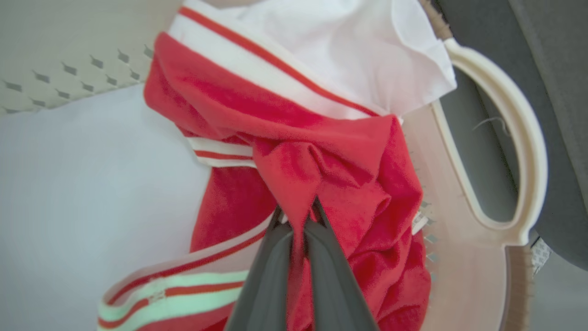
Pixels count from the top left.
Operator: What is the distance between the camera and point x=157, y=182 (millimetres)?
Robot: It's 142 mm away.
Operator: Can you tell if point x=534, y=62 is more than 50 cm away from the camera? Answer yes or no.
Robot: no
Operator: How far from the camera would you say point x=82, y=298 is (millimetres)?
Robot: 121 mm or so.
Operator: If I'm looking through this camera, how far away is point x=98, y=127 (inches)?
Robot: About 5.3 in from the camera.
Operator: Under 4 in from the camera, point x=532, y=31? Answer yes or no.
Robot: no
